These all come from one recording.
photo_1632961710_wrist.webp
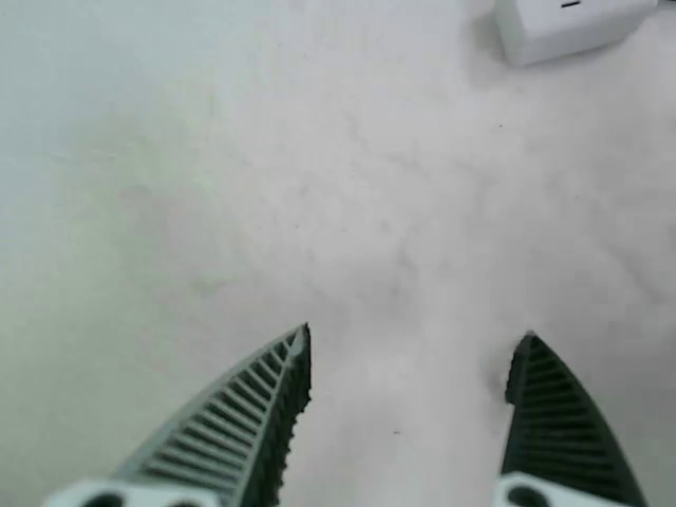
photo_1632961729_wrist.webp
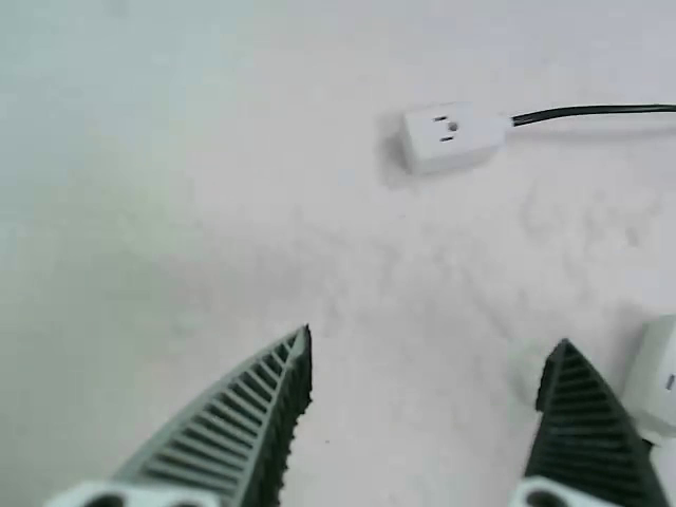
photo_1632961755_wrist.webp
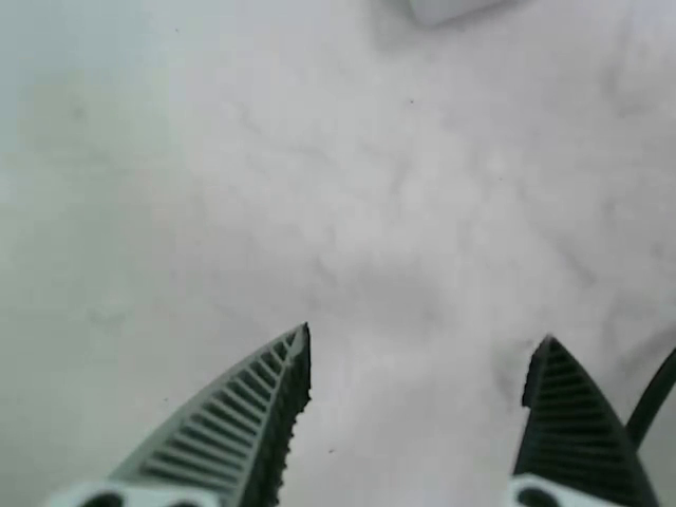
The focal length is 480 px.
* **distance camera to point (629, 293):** 15.4 cm
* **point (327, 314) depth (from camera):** 16.2 cm
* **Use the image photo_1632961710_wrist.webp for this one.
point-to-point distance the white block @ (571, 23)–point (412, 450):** 15.9 cm
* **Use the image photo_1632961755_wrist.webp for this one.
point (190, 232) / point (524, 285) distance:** 11.4 cm
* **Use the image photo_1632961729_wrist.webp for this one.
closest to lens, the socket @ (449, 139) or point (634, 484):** point (634, 484)
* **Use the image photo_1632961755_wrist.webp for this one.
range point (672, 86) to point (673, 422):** 10.8 cm
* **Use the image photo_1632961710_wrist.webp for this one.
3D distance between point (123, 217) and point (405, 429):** 14.0 cm
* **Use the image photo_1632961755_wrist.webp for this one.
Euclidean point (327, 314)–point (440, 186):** 5.7 cm
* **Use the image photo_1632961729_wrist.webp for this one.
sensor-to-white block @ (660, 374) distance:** 22.5 cm
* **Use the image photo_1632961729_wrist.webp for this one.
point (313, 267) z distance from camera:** 24.8 cm
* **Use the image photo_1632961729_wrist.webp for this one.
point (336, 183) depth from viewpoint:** 26.0 cm
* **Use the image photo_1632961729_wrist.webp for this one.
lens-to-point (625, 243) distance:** 24.3 cm
